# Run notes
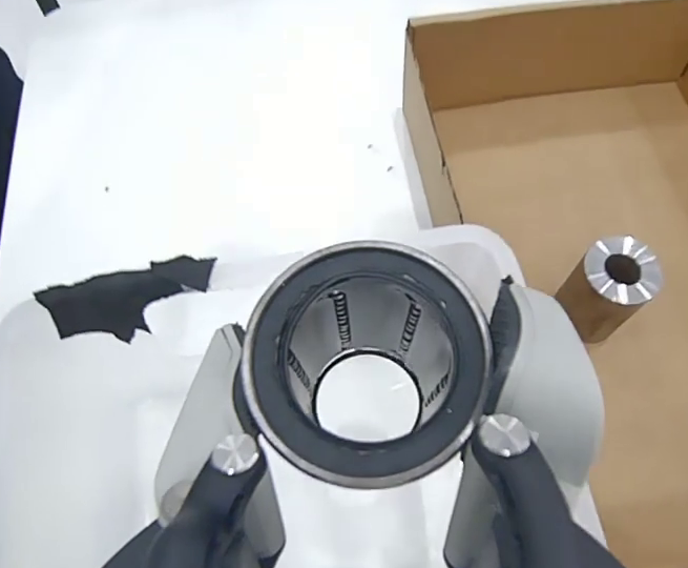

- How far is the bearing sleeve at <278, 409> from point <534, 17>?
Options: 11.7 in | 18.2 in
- 11.7 in
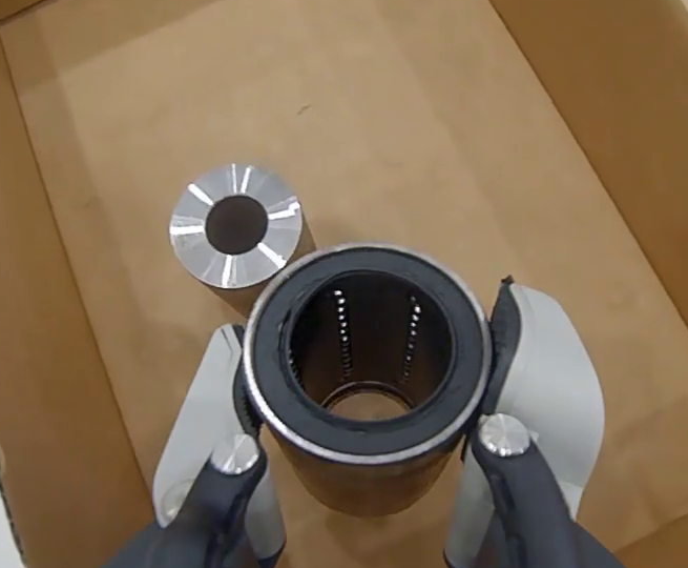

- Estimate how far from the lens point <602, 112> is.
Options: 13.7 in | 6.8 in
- 6.8 in
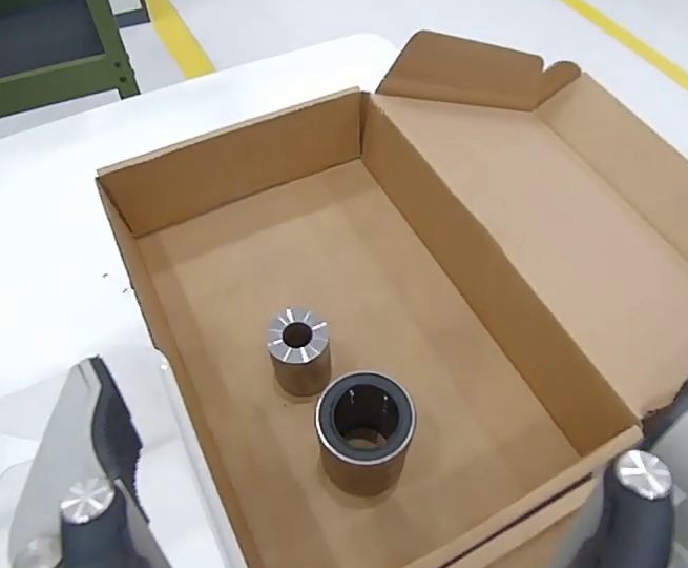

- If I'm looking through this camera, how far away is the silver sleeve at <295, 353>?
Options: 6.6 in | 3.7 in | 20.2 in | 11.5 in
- 11.5 in
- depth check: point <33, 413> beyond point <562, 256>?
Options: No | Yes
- No
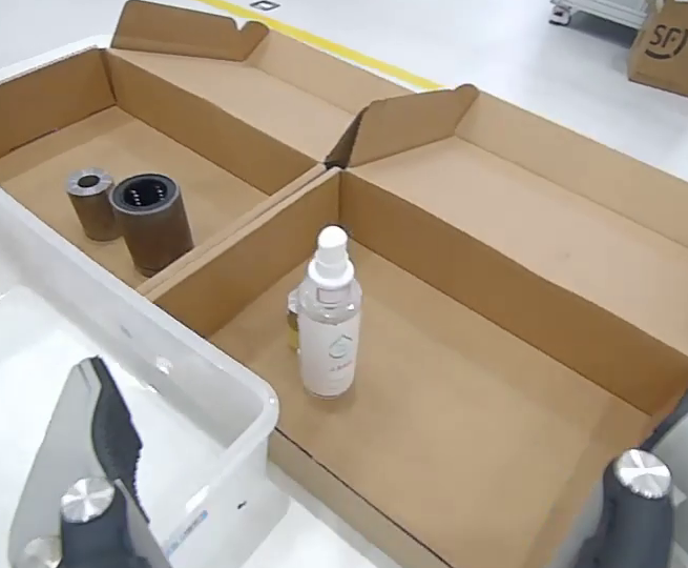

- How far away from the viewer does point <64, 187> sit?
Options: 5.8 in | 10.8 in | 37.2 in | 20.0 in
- 20.0 in
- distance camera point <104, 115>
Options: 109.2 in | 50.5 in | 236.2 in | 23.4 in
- 23.4 in
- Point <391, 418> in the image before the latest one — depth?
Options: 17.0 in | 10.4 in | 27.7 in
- 10.4 in
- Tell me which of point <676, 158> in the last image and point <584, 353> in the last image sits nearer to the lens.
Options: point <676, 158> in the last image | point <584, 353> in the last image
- point <584, 353> in the last image
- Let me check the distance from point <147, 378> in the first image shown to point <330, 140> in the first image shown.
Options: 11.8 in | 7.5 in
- 7.5 in
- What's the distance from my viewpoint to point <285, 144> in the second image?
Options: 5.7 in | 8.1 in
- 8.1 in
